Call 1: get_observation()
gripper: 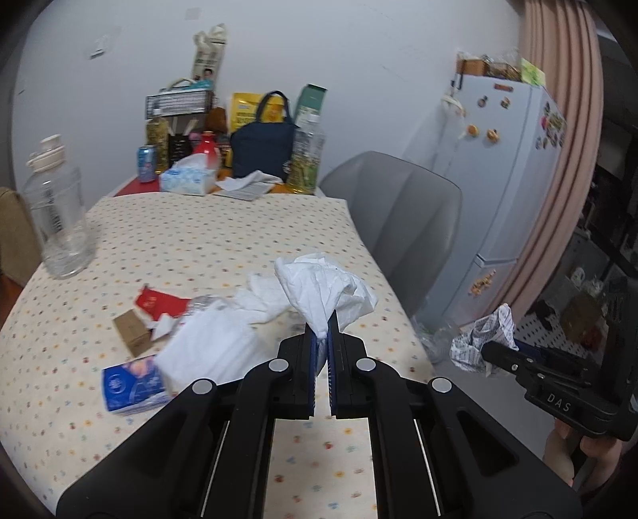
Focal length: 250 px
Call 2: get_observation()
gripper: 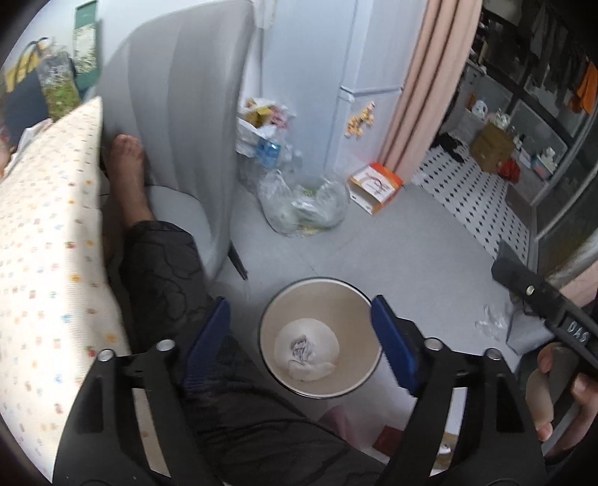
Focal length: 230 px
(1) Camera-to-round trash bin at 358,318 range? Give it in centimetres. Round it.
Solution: From where the picture was taken, the round trash bin at 358,318 is about 48 cm away.
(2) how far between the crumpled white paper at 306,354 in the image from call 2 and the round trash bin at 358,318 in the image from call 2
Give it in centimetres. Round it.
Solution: Between the crumpled white paper at 306,354 in the image from call 2 and the round trash bin at 358,318 in the image from call 2, the distance is 20 cm.
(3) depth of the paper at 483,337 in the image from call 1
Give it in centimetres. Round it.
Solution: The camera sees the paper at 483,337 in the image from call 1 at a depth of 17 cm.
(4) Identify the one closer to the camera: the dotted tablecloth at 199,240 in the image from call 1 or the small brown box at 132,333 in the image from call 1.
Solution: Of the dotted tablecloth at 199,240 in the image from call 1 and the small brown box at 132,333 in the image from call 1, the shallower in depth is the small brown box.
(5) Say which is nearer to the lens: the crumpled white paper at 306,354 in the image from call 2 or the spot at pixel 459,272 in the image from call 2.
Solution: Of the crumpled white paper at 306,354 in the image from call 2 and the spot at pixel 459,272 in the image from call 2, the shallower in depth is the crumpled white paper at 306,354 in the image from call 2.
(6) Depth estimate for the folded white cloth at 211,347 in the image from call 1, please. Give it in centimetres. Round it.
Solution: The folded white cloth at 211,347 in the image from call 1 is at a depth of 20 cm.
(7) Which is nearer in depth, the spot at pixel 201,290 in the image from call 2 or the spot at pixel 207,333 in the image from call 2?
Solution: Of the spot at pixel 201,290 in the image from call 2 and the spot at pixel 207,333 in the image from call 2, nearest the camera position is the spot at pixel 207,333 in the image from call 2.
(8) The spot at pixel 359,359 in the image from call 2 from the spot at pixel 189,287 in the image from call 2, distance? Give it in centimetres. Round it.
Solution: As the crow flies, the spot at pixel 359,359 in the image from call 2 to the spot at pixel 189,287 in the image from call 2 is 38 cm.
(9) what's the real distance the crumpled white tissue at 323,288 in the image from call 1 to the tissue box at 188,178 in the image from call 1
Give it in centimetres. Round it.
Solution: As the crow flies, the crumpled white tissue at 323,288 in the image from call 1 to the tissue box at 188,178 in the image from call 1 is 57 cm.
